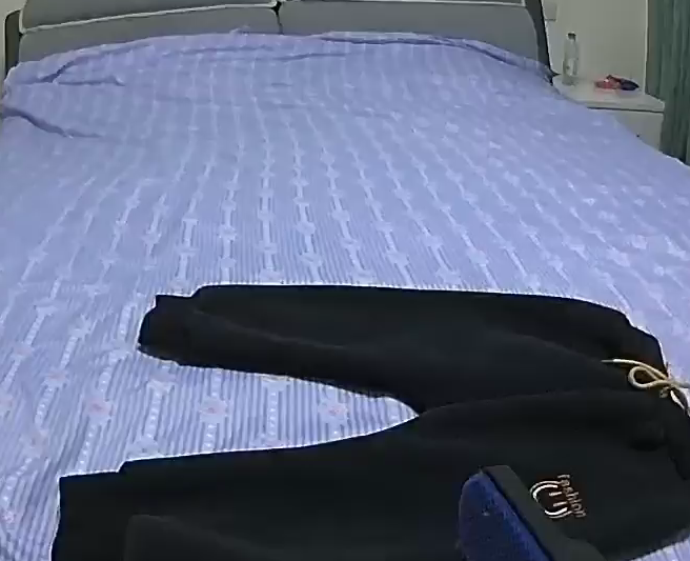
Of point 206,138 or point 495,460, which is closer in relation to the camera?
point 495,460

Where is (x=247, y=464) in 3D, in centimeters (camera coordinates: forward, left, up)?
(46.9, 7.0, -13.8)

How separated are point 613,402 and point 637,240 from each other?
0.44 meters

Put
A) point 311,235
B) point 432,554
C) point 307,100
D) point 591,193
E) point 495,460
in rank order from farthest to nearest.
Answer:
point 307,100 > point 591,193 > point 311,235 > point 495,460 > point 432,554

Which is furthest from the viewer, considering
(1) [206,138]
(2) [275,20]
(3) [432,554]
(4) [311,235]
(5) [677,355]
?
(2) [275,20]

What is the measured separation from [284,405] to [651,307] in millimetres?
465

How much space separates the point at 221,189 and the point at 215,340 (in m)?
0.45

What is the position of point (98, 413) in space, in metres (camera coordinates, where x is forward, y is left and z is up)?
(0.536, 0.215, -0.119)

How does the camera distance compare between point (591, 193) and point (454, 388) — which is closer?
point (454, 388)

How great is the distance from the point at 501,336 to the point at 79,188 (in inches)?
29.59

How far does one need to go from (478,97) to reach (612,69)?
1.37 meters

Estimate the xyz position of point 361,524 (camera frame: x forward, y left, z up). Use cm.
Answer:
(45.4, -1.7, -17.7)

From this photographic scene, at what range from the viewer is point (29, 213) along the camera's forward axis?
942 millimetres

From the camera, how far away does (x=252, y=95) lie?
162.2cm

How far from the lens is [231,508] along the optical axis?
44.7cm

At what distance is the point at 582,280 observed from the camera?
0.78 meters

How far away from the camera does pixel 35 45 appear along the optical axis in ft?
6.51

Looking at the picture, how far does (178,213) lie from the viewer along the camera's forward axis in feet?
3.05

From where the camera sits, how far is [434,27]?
211.7 cm

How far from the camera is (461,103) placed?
5.306ft

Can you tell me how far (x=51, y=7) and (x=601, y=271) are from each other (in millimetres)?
2086

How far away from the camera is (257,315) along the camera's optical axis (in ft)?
2.16

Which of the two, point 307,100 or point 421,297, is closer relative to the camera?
point 421,297
